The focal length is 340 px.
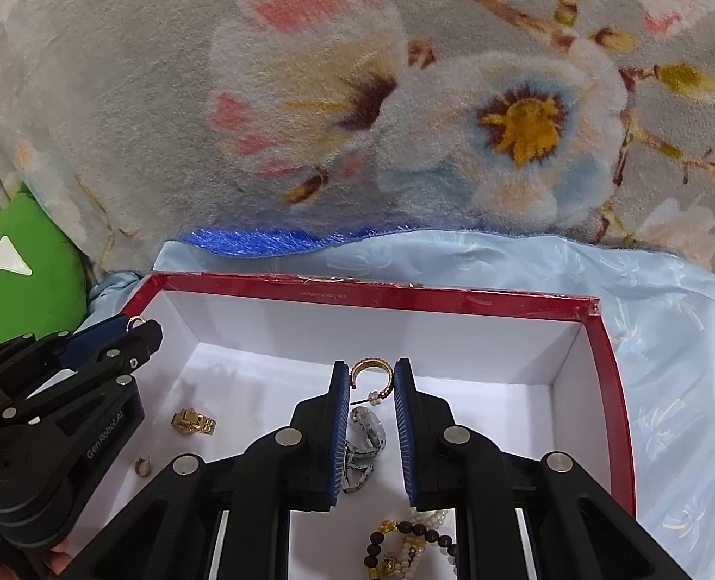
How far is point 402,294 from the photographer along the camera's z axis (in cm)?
18.8

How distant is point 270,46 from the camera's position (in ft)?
0.627

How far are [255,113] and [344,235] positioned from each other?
0.152 meters

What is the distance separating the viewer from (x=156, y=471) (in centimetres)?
20.7

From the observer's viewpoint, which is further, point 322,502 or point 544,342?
point 544,342

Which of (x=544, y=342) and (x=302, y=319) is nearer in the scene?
(x=544, y=342)

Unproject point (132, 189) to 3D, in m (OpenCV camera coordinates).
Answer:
(-0.258, -0.114, 0.312)

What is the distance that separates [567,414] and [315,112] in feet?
0.908

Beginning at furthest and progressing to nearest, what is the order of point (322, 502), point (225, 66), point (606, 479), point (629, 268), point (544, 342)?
point (629, 268), point (225, 66), point (544, 342), point (606, 479), point (322, 502)

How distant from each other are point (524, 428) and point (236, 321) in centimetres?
22.5

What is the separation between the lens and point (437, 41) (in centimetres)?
17.7

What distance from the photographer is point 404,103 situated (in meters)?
0.220

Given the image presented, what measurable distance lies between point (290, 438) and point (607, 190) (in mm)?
317

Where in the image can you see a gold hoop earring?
(372, 371)

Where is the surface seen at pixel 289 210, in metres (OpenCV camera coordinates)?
(-0.067, -0.078, 0.323)

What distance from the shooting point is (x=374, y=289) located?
7.52 inches

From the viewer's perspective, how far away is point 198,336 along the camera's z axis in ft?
0.966

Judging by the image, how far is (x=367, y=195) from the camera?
0.298 meters
